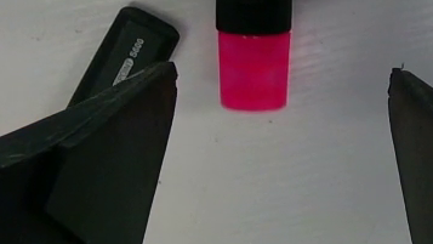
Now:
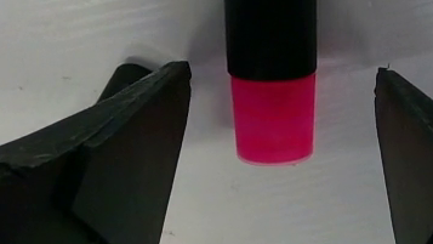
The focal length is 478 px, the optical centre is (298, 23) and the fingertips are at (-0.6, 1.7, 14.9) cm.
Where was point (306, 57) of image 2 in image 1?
[283, 15]
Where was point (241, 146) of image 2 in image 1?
[225, 94]
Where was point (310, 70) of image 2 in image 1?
[286, 27]
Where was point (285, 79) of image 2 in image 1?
[265, 34]
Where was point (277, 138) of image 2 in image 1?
[256, 88]
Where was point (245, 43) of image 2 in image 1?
[231, 0]
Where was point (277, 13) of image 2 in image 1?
out of view
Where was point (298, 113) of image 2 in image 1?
[275, 65]
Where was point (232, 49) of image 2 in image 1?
[220, 7]
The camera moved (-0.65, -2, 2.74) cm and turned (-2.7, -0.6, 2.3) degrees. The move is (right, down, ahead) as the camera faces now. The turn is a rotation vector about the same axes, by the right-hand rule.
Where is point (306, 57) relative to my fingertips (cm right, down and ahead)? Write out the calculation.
In image 1: (283, 15)
Lens distortion: small
With the camera's turn undone = (283, 15) rotated by (2.7, 0.6, -2.3) degrees = (287, -7)
Shift in y = -7 - 57 = -64 px
Pixels from centre = -7 - 23 = -30 px
Depth = (focal length * move down - pixels from centre * move ahead) / shift = (478 * (-2) - (-30) * 2.74) / (-64) = (-956 - (-82.2)) / (-64) = -873.8 / (-64) = 13.7 cm
Right of the camera = (x - centre x) * depth / focal length = (306 - 298) * 13.7 / 478 = 0.2 cm
Down from the camera = (y - centre y) * depth / focal length = (57 - 23) * 13.7 / 478 = 1.0 cm
From the fingertips = (right, down, depth) - fingertips = (0.2, 1.0, 13.7) - (-0.6, 1.7, 14.9) = (0.8, -0.7, -1.2) cm
Between the fingers? maybe
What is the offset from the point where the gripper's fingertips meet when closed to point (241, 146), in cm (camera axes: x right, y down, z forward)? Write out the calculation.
In image 1: (225, 94)
Lens distortion: small
With the camera's turn undone = (225, 94) rotated by (2.7, 0.6, -2.3) degrees = (233, 74)
Shift in y = 74 - 146 = -72 px
Pixels from centre = 74 - 23 = 51 px
Depth = (focal length * move down - pixels from centre * move ahead) / shift = (478 * (-2) - 51 * 2.74) / (-72) = (-956 - 139.74) / (-72) = -1095.74 / (-72) = 15.2 cm
Right of the camera = (x - centre x) * depth / focal length = (241 - 298) * 15.2 / 478 = -1.8 cm
Down from the camera = (y - centre y) * depth / focal length = (146 - 23) * 15.2 / 478 = 3.9 cm
From the fingertips = (right, down, depth) - fingertips = (-1.8, 3.9, 15.2) - (-0.6, 1.7, 14.9) = (-1.2, 2.2, 0.3) cm
Between the fingers? maybe
